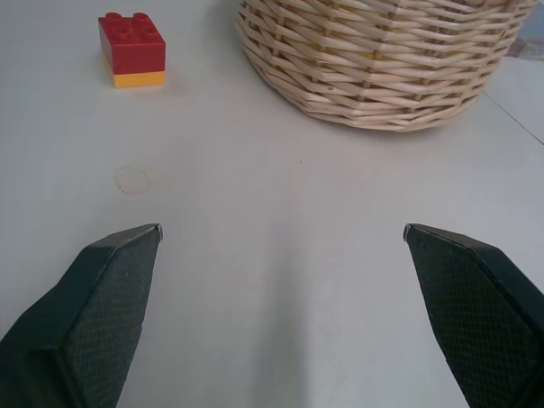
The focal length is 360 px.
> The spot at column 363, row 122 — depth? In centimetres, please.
23.0 cm, roughly.
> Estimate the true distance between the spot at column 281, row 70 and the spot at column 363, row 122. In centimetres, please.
About 6.3 cm apart.
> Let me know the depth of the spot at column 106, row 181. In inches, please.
The depth is 7.0 in.
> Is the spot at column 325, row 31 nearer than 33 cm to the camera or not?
Yep
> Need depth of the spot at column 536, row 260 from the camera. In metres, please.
The depth is 0.213 m.
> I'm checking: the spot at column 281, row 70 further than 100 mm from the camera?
Yep
